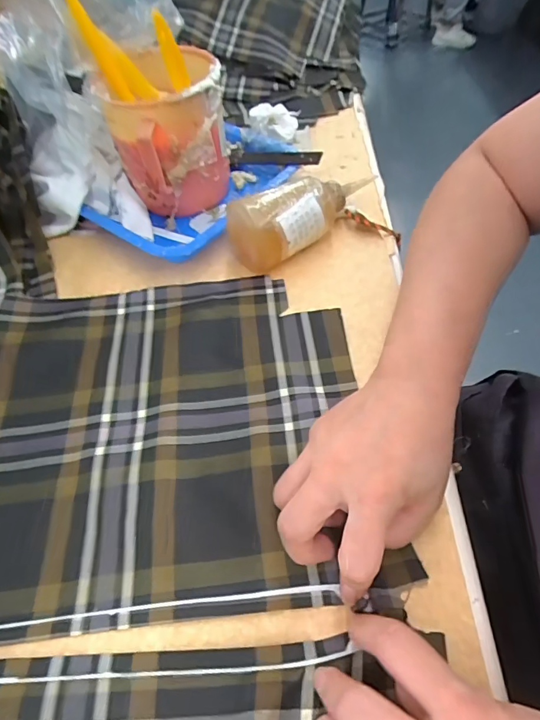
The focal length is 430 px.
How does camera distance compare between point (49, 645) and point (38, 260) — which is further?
point (38, 260)

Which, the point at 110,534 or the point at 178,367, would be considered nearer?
the point at 110,534

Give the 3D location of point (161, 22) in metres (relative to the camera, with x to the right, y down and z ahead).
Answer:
(-0.085, -0.264, 0.340)

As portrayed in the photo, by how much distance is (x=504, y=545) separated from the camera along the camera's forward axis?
0.274 metres

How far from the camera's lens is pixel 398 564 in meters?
0.255

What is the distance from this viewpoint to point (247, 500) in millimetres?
286

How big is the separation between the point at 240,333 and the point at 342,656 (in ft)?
0.784

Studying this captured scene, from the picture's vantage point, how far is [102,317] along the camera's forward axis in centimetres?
39.9

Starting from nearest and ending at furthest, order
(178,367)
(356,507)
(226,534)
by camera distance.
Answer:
(356,507)
(226,534)
(178,367)

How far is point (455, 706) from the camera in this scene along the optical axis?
0.567 ft

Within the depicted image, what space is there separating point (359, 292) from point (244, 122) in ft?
1.148

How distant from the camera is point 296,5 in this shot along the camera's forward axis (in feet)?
2.199

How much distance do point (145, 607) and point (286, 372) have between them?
0.184 metres

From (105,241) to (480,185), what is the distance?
0.363m

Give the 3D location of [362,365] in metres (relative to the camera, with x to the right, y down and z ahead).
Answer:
(0.074, 0.004, 0.344)

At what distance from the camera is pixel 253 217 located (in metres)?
0.379

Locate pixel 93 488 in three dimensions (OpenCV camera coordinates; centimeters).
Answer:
(-12.2, 8.8, 30.0)

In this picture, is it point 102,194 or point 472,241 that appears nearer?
point 472,241

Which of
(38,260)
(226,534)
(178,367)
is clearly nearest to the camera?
(226,534)

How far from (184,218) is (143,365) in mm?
198

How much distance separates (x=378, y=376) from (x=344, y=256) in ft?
0.604

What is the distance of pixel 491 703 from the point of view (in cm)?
17.4

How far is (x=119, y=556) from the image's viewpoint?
273mm
